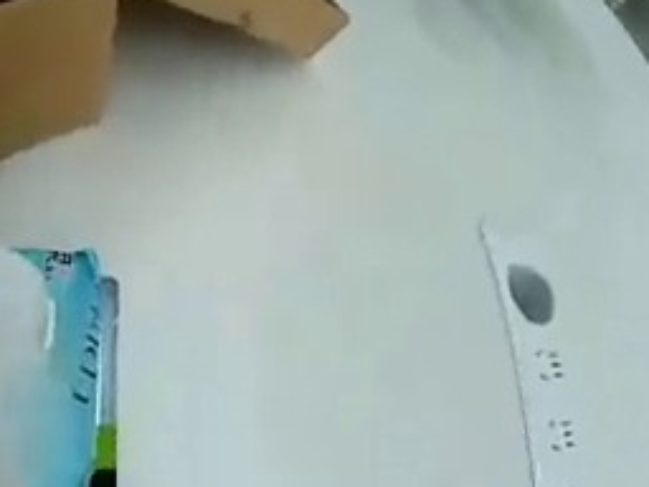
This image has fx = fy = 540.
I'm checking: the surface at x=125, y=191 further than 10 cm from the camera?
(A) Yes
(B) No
A
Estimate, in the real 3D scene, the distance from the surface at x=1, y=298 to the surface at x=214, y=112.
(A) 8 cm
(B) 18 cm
B
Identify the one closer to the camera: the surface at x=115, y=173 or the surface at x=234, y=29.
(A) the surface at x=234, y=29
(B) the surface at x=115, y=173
B
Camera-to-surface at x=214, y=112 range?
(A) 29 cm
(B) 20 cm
A
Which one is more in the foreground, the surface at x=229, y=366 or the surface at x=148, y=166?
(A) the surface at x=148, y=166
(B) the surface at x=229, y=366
B
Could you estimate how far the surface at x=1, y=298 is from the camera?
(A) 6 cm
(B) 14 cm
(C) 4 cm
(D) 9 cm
B
